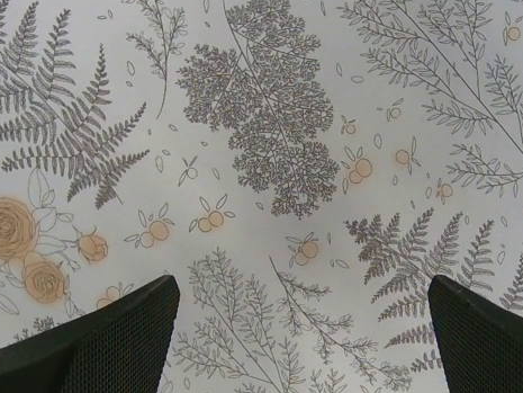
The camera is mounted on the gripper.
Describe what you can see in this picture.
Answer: A pale surface printed with grey ferns, leafy sprigs and peach-coloured flowers and berries fills the view, with dark textured gripper fingers at the bottom corners.
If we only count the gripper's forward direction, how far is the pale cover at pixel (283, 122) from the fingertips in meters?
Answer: Still 0.14 m.
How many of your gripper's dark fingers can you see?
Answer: Two dark gripper fingers are visible.
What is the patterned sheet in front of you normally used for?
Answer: It looks like a table covering, which is normally used to protect and decorate a surface.
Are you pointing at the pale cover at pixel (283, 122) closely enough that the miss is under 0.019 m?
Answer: no
